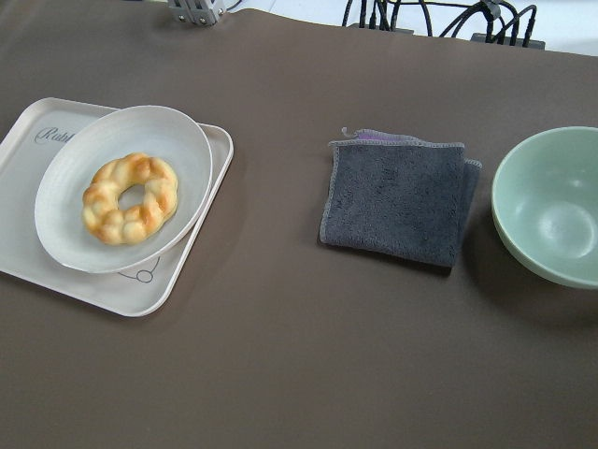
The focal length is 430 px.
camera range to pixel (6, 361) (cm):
41.9
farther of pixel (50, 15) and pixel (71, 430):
pixel (50, 15)
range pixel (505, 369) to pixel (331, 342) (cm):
13.7
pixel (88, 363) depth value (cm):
40.2
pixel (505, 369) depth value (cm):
33.3
